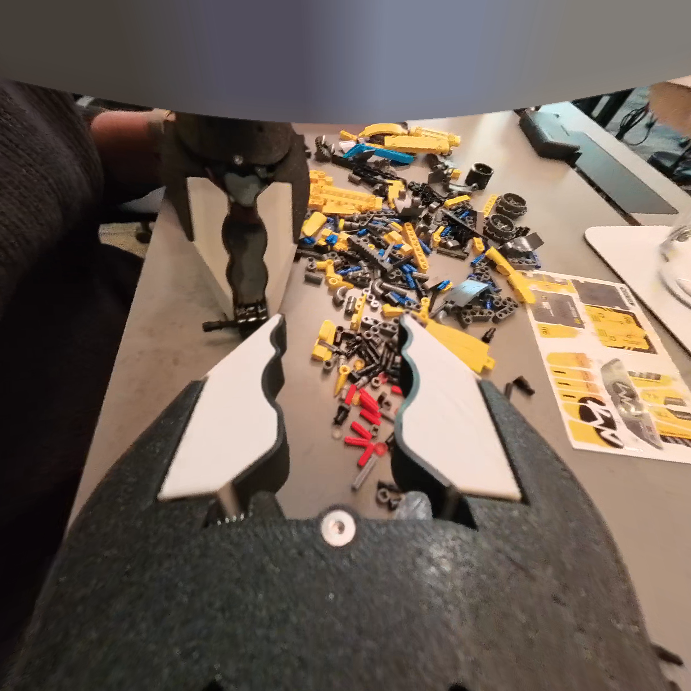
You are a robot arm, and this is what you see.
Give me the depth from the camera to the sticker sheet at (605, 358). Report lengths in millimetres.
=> Around 260 millimetres.
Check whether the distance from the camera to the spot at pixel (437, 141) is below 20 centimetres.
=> No.
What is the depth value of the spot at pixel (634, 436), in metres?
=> Around 0.221 metres.
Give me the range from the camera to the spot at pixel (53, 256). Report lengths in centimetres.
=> Around 22.1 centimetres.
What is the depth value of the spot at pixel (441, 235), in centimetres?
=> Around 32.1 centimetres.
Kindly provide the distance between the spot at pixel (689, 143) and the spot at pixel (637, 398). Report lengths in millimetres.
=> Around 4183 millimetres.
